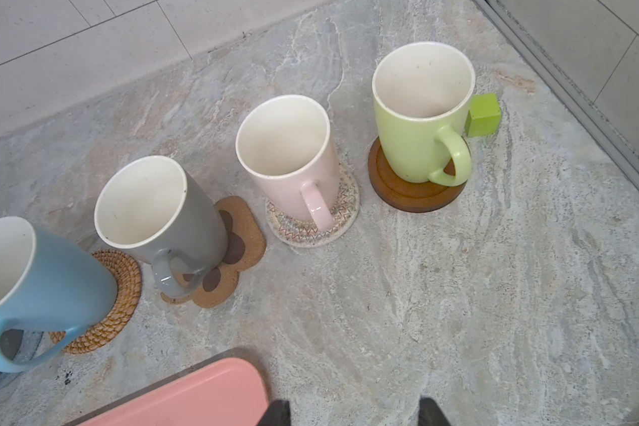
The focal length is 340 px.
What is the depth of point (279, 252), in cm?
36.3
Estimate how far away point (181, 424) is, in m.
0.305
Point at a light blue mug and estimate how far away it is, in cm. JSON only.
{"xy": [36, 294], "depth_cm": 27.7}
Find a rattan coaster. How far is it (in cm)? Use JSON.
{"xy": [126, 279], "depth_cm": 37.3}
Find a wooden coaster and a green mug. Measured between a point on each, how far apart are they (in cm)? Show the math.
Wooden coaster: at (404, 195), depth ≈ 35.4 cm
Green mug: at (424, 78), depth ≈ 31.6 cm
Offset in the image plane ≈ 10.0 cm
Depth offset = 35.4 − 31.6 = 3.8 cm
Total distance = √(offset in the image plane² + depth offset²) = √(10.0² + 3.8²) = 10.7 cm
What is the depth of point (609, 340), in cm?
28.1
